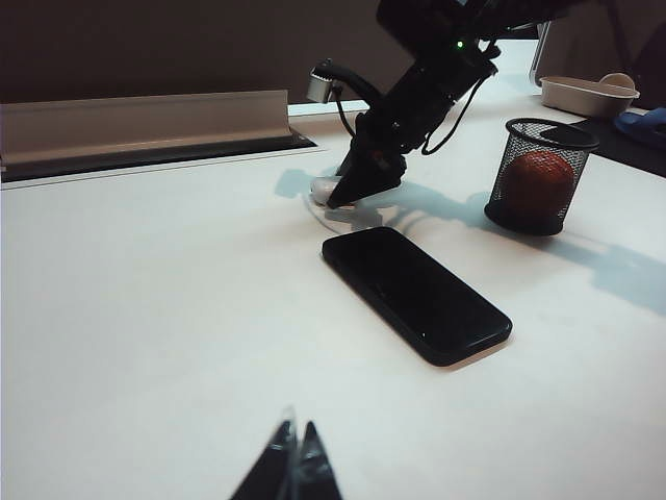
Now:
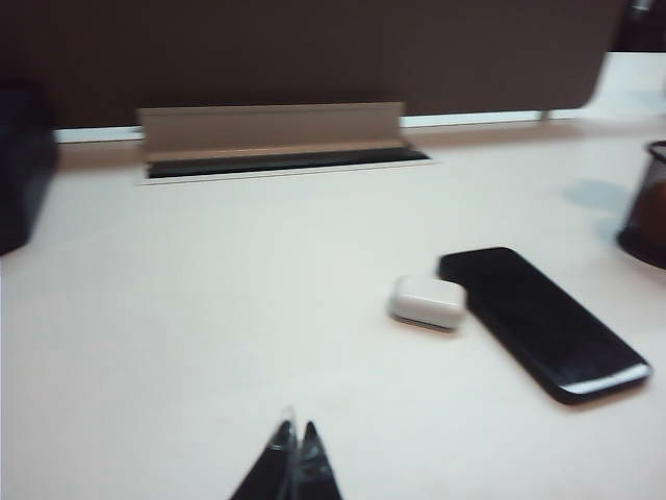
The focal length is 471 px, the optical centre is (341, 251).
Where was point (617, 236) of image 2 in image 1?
[485, 208]
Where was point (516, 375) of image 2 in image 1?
[396, 345]
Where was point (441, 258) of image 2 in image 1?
[323, 243]
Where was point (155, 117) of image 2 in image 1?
[10, 114]
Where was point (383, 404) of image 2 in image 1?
[269, 391]
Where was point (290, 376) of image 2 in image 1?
[172, 376]
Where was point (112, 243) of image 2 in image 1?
out of view
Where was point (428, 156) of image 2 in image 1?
[315, 144]
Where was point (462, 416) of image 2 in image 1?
[346, 390]
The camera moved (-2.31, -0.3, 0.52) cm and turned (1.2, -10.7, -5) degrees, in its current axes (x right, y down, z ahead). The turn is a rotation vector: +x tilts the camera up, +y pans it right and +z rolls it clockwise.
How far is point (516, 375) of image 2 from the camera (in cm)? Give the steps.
Match in image 1: (396, 345)
Lens distortion: small
With the camera's turn undone = (396, 345) rotated by (-1.2, 10.7, 5) degrees = (479, 368)
Disparity in x = 479 - 516 = -37 px
Pixels from centre = 479 - 341 = 138 px
Depth = (focal length * move right - pixels from centre * move ahead) / disparity = (471 * (-2.31) - 138 * 0.52) / (-37) = (-1088.01 - 71.76) / (-37) = -1159.77 / (-37) = 31.3 cm
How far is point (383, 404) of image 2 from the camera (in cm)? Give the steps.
Match in image 1: (269, 391)
Lens distortion: small
With the camera's turn undone = (269, 391) rotated by (-1.2, 10.7, 5) degrees = (345, 397)
Disparity in x = 345 - 383 = -38 px
Pixels from centre = 345 - 341 = 4 px
Depth = (focal length * move right - pixels from centre * move ahead) / disparity = (471 * (-2.31) - 4 * 0.52) / (-38) = (-1088.01 - 2.08) / (-38) = -1090.09 / (-38) = 28.7 cm
